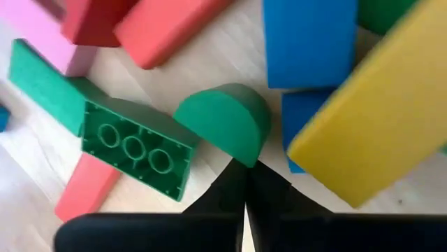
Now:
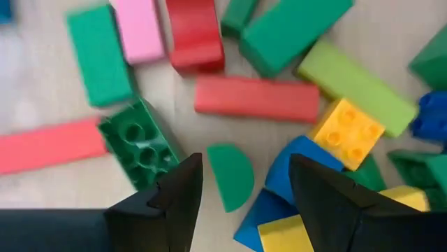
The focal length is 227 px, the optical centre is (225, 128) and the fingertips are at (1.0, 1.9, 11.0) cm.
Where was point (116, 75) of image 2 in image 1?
[67, 100]
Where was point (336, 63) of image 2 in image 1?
out of view
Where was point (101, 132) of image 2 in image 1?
[87, 153]
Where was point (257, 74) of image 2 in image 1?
out of view
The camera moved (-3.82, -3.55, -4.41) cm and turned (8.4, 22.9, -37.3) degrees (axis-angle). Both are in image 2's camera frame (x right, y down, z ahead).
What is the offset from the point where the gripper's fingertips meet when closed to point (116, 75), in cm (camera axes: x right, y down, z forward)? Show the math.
Same point in image 1: (67, 100)
Lens distortion: small
Corrected for the turn = (67, 100) rotated by (-8.4, -22.9, 37.3) degrees = (-38, -34)
Parallax in x = -38 − 116 = -154 px
Pixels from centre = -38 − 225 = -263 px
Depth = (focal length × move right − pixels from centre × move ahead) ÷ parallax = (227 × (-3.82) − (-263) × (-4.41)) ÷ (-154) = (-867.14 − 1159.83) ÷ (-154) = -2026.97 ÷ (-154) = 13.2 cm
Right of the camera = (x − centre x) × depth ÷ focal length = (116 − 225) × 13.2 ÷ 227 = -6.3 cm
Down from the camera = (y − centre y) × depth ÷ focal length = (75 − 128) × 13.2 ÷ 227 = -3.1 cm
From the fingertips = (right, down, depth) − fingertips = (-6.3, -3.1, 13.2) − (1.0, 1.9, 11.0) = (-7.3, -5.0, 2.2) cm
Would the fingertips close on that exact spot? no
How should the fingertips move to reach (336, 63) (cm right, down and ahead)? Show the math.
Same point in image 1: out of view, so can't triangulate
Depth ≈ 13.6 cm
Right of the camera = (x − centre x) × depth ÷ focal length = (336 − 225) × 13.6 ÷ 227 = 6.7 cm
Down from the camera = (y − centre y) × depth ÷ focal length = (63 − 128) × 13.6 ÷ 227 = -3.9 cm
From the fingertips = (right, down, depth) − fingertips = (6.7, -3.9, 13.6) − (1.0, 1.9, 11.0) = (5.7, -5.8, 2.6) cm
Would the fingertips close on that exact spot? no
